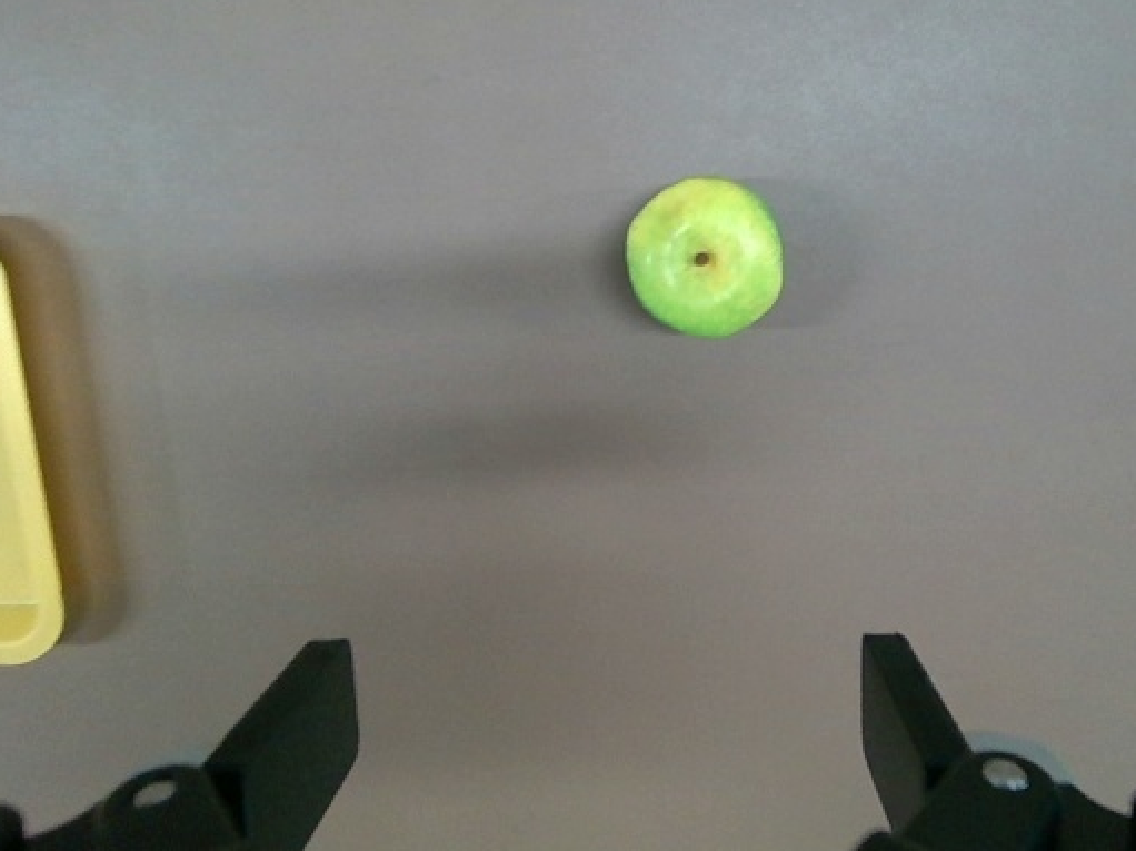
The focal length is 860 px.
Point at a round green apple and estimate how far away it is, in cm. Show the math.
Pixel: (701, 245)
Edges: (704, 176), (704, 336)
Span in the image = 336 - 176 = 160 px
Actual span: about 7.6 cm
Distance from the camera = focal length * actual span / span in the image = 860 * 7.6 / 160 = 40.9 cm
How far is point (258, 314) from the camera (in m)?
0.49
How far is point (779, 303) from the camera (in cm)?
47.1
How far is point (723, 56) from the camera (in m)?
0.45
